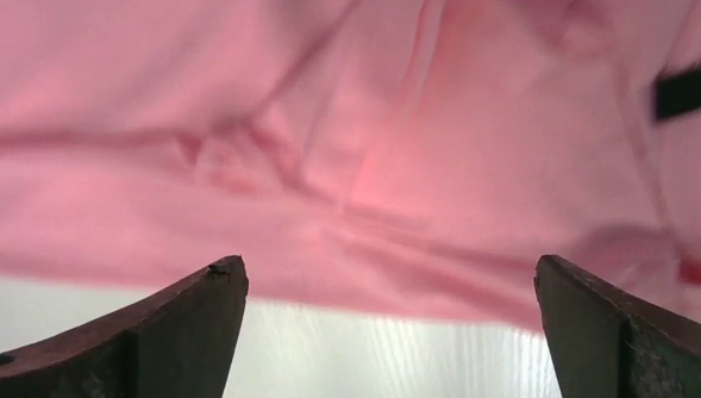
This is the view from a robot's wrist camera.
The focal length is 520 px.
**What depth would a depth sensor at the camera report for the surface at [596, 125]?
1: 19.1 centimeters
2: 11.0 centimeters**
1: 19.1 centimeters

**Tell me: the pink cloth at [361, 124] or the surface at [435, 374], which is nearer the camera?
1: the pink cloth at [361, 124]
2: the surface at [435, 374]**
1: the pink cloth at [361, 124]

**Would you say the small black tag at [683, 91] lies more than 7.8 centimeters from where the camera is?
1: No
2: Yes**
2: Yes

**How far away from the viewer does the surface at [552, 140] sit?
1: 9.3 centimeters
2: 19.9 centimeters**
2: 19.9 centimeters

**Next, the distance between the pink cloth at [361, 124] and the small black tag at [683, 91].
1: 12.4 centimeters
2: 6.4 centimeters**
1: 12.4 centimeters

